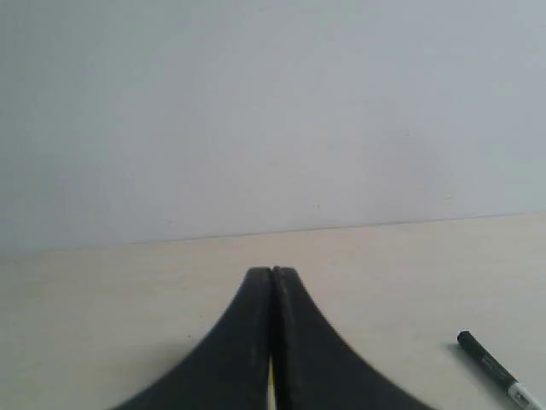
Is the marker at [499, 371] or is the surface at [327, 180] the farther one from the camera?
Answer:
surface at [327, 180]
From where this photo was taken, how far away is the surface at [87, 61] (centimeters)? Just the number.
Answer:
57.2
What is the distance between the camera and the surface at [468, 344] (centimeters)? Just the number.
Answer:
44.1
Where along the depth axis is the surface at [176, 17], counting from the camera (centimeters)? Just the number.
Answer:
56.8
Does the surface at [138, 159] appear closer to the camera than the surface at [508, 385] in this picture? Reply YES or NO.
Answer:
NO.
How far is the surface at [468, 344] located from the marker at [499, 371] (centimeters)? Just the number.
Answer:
4.2
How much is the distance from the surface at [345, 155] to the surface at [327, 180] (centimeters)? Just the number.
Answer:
5.0
